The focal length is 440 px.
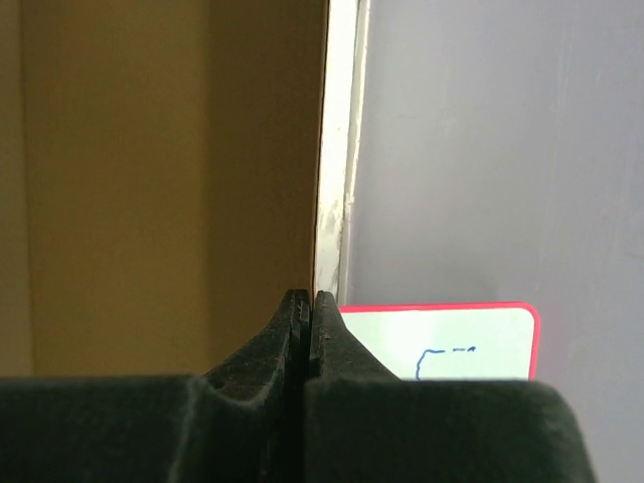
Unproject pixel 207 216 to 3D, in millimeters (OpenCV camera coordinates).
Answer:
(-51, -11, 196)

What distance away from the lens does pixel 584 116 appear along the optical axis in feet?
1.425

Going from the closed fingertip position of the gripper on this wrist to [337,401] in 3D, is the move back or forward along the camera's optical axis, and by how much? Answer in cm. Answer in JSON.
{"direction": "back", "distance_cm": 11.7}

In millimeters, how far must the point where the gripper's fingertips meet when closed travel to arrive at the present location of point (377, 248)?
444

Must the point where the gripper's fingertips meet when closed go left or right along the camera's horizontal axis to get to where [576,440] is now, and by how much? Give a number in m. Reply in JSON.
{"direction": "right", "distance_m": 0.021}

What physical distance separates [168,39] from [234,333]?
0.439 feet

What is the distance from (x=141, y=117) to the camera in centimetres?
20.4

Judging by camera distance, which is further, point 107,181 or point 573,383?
point 573,383

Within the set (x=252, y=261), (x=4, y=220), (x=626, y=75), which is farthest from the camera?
(x=626, y=75)

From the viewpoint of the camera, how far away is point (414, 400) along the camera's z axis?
0.032 meters

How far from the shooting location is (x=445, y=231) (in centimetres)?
53.0

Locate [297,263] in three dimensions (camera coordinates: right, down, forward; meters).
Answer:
(-0.010, 0.009, 0.178)

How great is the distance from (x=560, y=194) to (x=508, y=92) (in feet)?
0.412

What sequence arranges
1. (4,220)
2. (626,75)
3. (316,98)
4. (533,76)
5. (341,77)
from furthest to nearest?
(341,77)
(533,76)
(626,75)
(4,220)
(316,98)

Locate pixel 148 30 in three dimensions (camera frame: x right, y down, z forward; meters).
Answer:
(-0.078, -0.095, 0.197)

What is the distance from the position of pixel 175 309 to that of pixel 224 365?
0.135 m

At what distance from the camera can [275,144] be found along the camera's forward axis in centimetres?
17.9

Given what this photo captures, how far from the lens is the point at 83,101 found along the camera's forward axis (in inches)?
8.47

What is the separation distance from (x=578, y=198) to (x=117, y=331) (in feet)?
1.444

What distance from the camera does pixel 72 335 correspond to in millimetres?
236

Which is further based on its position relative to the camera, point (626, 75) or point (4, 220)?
point (626, 75)

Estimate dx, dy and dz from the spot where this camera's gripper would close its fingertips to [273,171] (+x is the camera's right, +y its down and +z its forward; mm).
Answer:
(-17, -49, 32)

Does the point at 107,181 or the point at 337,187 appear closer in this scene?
the point at 107,181

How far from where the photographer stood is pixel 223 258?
195 mm

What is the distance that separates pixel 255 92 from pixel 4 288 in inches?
7.13

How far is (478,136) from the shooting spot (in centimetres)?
49.8

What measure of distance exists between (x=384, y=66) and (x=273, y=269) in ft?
1.480
